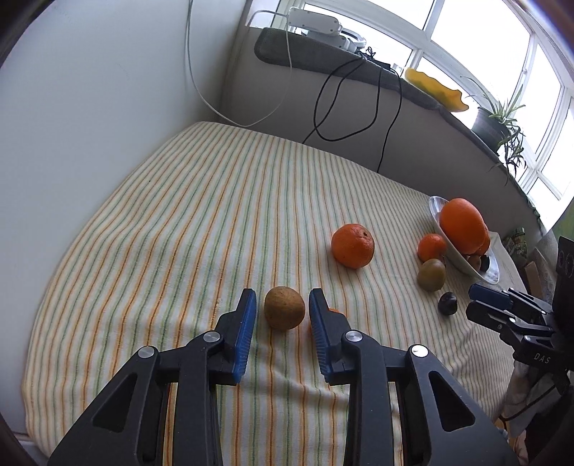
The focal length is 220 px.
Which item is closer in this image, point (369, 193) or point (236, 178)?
point (236, 178)

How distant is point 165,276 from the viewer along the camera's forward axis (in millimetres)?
131

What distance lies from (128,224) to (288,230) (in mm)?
140

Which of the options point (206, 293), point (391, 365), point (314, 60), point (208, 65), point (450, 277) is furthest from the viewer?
point (314, 60)

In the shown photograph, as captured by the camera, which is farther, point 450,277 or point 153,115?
point 450,277

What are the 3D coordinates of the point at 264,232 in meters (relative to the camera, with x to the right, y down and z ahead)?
(-0.015, -0.004, 0.184)

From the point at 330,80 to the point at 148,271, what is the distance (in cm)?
45.2

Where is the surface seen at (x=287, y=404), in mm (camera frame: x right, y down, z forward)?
(3, 93, 97)

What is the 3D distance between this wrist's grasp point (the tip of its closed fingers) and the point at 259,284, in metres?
0.03

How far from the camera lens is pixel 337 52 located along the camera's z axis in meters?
0.32

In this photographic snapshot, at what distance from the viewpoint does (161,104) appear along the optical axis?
0.20 m

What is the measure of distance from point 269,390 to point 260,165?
0.23 metres

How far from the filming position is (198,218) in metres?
0.18

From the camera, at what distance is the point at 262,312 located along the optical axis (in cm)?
13.6

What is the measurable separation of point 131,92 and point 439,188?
2.301 ft

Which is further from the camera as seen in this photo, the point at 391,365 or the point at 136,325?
the point at 136,325

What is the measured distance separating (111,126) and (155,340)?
17.7 centimetres

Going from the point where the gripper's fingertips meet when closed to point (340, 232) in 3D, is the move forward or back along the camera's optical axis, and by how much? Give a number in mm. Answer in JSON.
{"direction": "forward", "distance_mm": 51}

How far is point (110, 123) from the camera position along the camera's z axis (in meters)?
0.13

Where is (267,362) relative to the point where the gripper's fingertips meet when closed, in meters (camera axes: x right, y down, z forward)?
(-0.009, 0.037, -0.018)

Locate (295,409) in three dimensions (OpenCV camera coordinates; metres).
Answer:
(0.007, 0.096, 0.096)

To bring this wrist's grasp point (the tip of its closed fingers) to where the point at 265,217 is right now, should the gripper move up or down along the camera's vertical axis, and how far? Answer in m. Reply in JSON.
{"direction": "up", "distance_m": 0.054}

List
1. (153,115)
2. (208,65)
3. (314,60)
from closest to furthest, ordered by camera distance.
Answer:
(153,115)
(208,65)
(314,60)

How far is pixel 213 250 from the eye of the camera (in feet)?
0.51

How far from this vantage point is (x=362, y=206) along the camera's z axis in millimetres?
259

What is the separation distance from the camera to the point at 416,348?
0.06 m

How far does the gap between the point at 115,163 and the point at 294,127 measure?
0.36 metres
